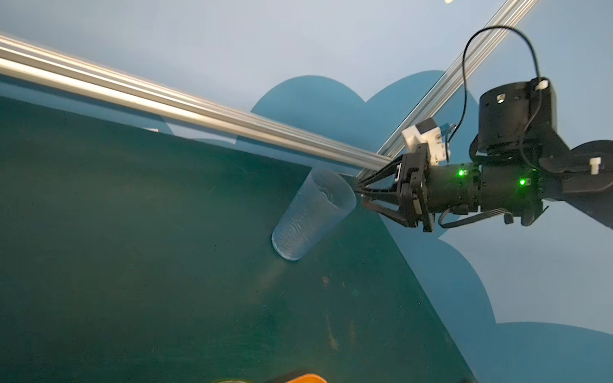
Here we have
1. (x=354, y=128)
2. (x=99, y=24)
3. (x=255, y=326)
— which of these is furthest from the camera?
(x=354, y=128)

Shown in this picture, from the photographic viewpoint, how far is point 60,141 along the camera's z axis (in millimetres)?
378

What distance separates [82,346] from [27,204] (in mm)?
161

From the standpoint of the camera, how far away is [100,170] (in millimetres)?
383

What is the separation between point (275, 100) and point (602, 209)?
1.579 ft

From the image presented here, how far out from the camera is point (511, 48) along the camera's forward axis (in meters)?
0.618

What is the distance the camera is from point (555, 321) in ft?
1.653

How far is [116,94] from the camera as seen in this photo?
1.257 ft

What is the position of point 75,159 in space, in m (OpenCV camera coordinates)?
(-0.293, -0.035, 0.373)

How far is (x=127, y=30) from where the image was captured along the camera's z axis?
15.61 inches

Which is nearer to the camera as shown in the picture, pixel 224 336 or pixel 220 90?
pixel 224 336

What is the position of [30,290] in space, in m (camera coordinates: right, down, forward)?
(-0.257, 0.086, 0.257)

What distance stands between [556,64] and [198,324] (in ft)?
2.414

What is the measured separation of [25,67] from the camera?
0.326 meters

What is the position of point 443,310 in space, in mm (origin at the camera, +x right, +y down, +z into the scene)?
(330, 269, 647)

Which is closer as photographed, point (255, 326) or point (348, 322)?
point (255, 326)

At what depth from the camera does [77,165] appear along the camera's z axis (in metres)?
0.370

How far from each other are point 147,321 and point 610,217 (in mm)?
444

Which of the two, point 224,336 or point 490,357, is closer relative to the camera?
point 224,336

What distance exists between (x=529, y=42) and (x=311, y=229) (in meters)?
0.562

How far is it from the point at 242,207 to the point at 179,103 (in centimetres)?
17.0

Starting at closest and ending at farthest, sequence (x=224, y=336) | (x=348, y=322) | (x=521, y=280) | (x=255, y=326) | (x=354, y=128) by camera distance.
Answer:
(x=224, y=336), (x=255, y=326), (x=348, y=322), (x=521, y=280), (x=354, y=128)

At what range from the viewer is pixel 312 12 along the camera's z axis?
0.476m
